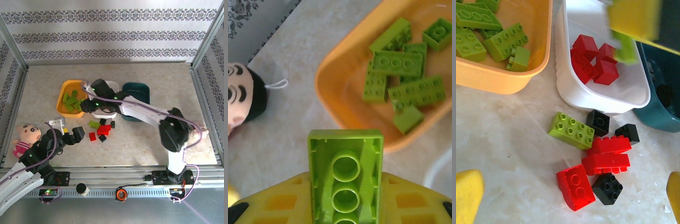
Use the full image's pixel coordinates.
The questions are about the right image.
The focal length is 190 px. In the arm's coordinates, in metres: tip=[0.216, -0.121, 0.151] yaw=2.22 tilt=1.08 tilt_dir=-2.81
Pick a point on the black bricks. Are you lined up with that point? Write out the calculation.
Black bricks: at (663, 95)
Where the gripper would land if lowered vertically: (508, 201)
Gap right in the image ≈ 0.316 m
Gap up in the image ≈ 0.247 m
Image right, in the arm's axes = (cos(yaw), sin(yaw)) = (cos(2.22), sin(2.22)) = (-0.605, 0.797)
Image up, in the arm's axes = (-sin(yaw), cos(yaw)) = (-0.797, -0.605)
Move = gap right · image right + gap up · image up = 0.316 · (-0.605, 0.797) + 0.247 · (-0.797, -0.605) = (-0.388, 0.102) m
New position = tip + move = (0.216, -0.121) + (-0.388, 0.102) = (-0.172, -0.019) m
Distance to move = √((-0.388)² + 0.102²) = 0.401 m
Lined up (within 0.02 m)? 0.401 ≥ 0.02, so no
